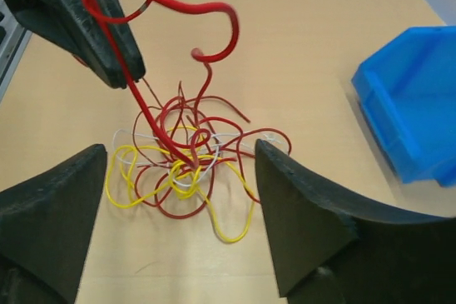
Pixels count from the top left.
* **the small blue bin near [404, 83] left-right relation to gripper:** Right
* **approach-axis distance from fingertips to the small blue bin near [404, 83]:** 21.7 cm
